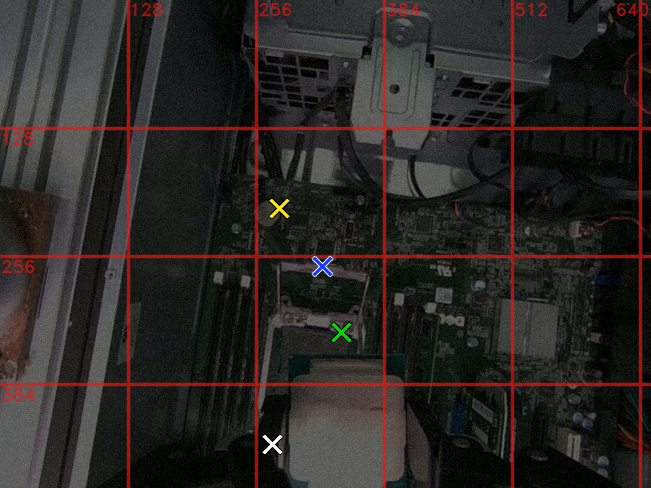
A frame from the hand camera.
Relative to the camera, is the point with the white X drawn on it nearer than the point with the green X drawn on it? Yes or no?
yes
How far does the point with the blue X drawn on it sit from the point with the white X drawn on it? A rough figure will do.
21 cm
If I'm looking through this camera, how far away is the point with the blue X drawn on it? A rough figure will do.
31 cm
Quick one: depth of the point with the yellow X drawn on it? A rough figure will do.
32 cm
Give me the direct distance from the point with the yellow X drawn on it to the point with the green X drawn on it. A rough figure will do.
11 cm
